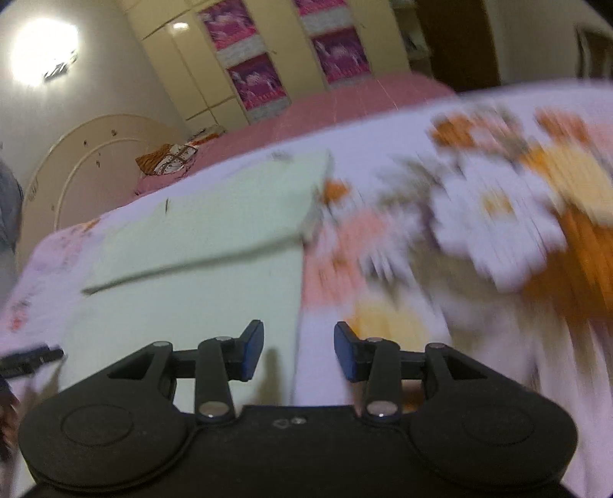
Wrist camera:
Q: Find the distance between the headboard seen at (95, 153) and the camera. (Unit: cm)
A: 125.6 cm.
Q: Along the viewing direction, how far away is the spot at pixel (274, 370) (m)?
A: 0.155 m.
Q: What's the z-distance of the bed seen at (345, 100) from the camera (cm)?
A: 137.4 cm.
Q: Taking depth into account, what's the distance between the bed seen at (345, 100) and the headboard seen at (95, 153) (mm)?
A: 1456 mm.
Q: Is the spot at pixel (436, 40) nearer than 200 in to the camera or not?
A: Yes.
